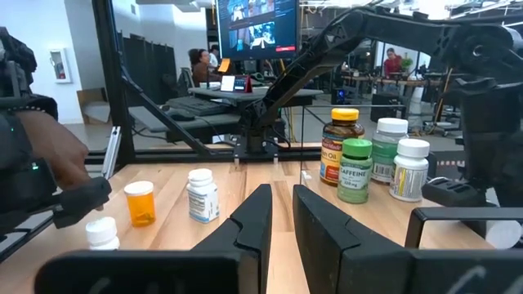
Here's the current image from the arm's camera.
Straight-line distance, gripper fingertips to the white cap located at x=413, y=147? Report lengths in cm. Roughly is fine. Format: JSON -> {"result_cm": 37}
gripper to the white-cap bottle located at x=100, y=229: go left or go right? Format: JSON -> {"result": "left"}
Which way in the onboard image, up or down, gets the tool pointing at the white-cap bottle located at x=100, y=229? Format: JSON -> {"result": "down"}
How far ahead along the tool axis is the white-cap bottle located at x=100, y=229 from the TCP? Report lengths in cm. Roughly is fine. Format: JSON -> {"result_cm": 17}
